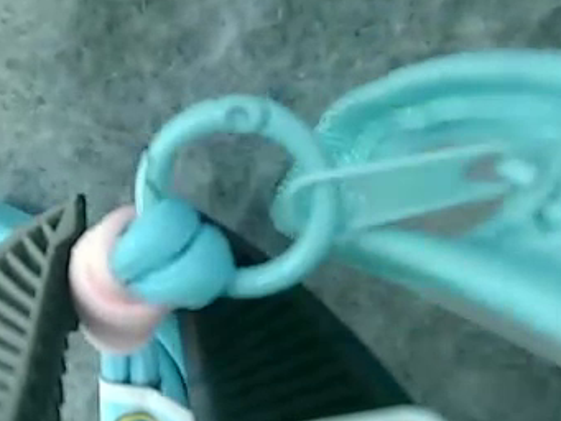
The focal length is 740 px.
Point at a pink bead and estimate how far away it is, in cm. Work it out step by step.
Position in the image: (119, 321)
Edge pixels: (94, 226), (134, 349)
Apparent size = sqrt((134 - 94)^2 + (349 - 226)^2) = 129 px
Real size: about 1.9 cm
Distance from the camera = focal length * real size / apparent size = 740 * 1.9 / 129 = 10.9 cm
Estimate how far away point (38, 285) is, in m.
0.103
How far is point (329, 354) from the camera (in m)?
0.092
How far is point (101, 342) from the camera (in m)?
0.111
